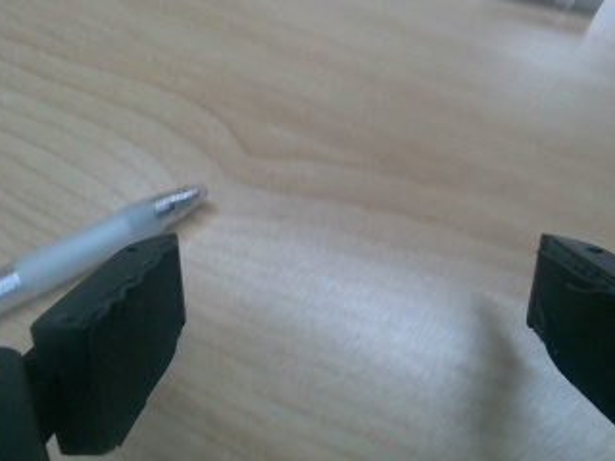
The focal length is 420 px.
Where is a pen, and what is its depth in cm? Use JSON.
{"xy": [8, 285], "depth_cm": 11.2}
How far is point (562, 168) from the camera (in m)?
0.134
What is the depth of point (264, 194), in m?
0.133
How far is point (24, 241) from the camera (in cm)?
12.9
